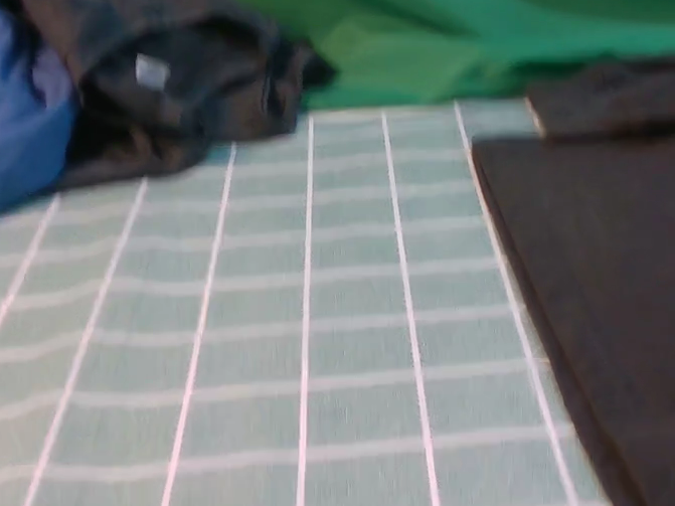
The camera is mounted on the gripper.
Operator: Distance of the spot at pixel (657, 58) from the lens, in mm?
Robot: About 597 mm.
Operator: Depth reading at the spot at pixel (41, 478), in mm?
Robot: About 355 mm.
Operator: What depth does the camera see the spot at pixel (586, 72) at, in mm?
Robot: About 587 mm.
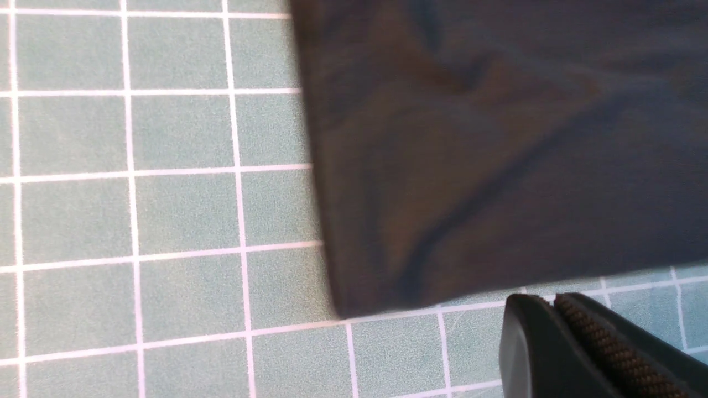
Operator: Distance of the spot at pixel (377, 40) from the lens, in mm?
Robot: About 263 mm.
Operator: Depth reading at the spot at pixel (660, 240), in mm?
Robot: About 284 mm.
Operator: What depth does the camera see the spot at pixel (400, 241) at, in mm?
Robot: About 255 mm.
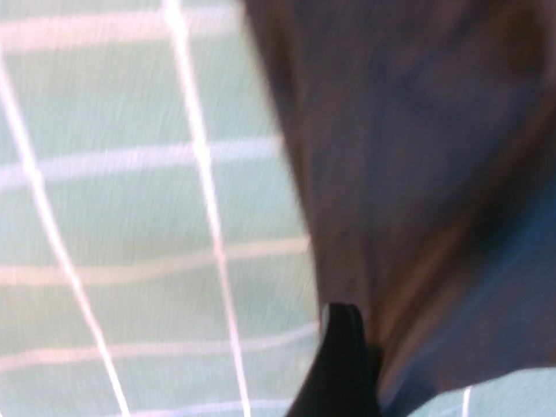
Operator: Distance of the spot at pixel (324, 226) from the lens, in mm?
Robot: About 166 mm.
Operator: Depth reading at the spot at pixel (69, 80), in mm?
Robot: About 139 mm.
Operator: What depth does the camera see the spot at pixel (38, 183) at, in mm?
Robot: About 153 mm.
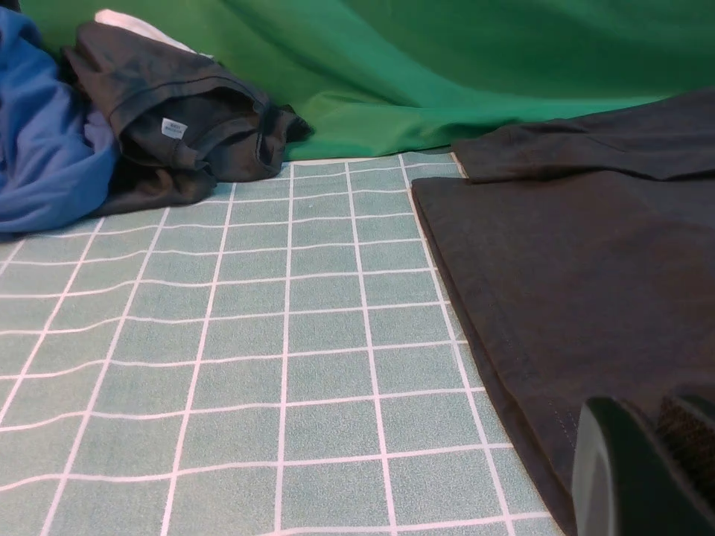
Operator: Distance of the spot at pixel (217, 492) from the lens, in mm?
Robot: About 302 mm.
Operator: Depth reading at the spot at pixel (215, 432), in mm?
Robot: About 333 mm.
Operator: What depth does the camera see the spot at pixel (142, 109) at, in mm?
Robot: About 527 mm.
